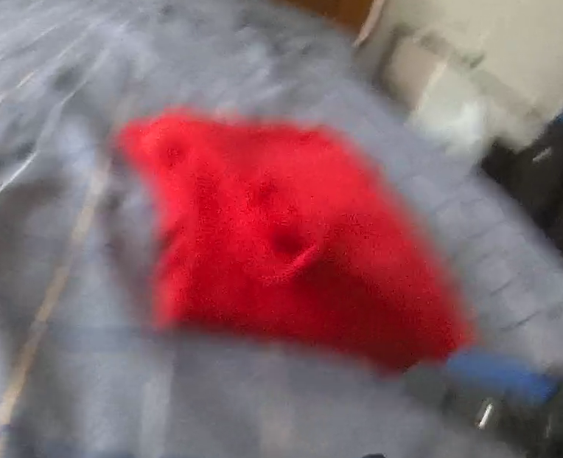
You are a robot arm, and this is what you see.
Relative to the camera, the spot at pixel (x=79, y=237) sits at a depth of twenty-one centimetres.
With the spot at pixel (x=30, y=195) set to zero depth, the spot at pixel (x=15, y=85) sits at eleven centimetres.
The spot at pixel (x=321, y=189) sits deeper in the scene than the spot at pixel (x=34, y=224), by ten centimetres.
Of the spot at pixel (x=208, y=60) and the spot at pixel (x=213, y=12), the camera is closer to the spot at pixel (x=208, y=60).
